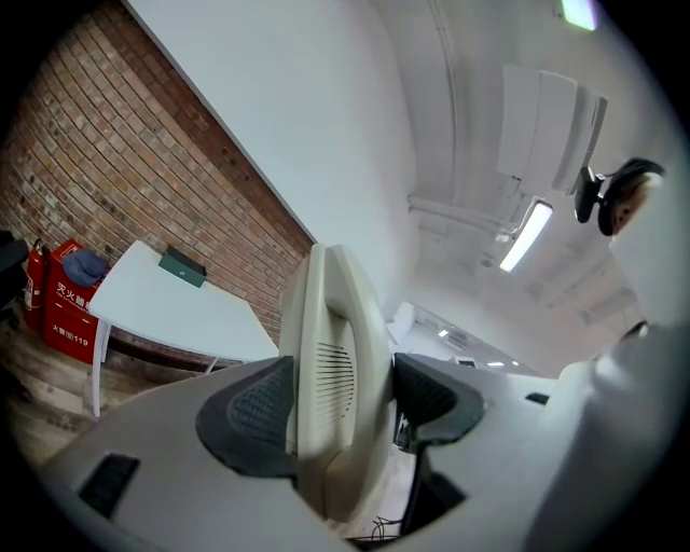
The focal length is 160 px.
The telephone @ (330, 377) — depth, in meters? 0.085 m
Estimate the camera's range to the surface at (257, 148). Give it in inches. 24.7 in
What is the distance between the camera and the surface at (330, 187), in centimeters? 106.5 cm
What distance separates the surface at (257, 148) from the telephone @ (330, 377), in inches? 38.9 in
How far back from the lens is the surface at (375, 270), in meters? 2.143 m
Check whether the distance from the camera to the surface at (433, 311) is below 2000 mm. No
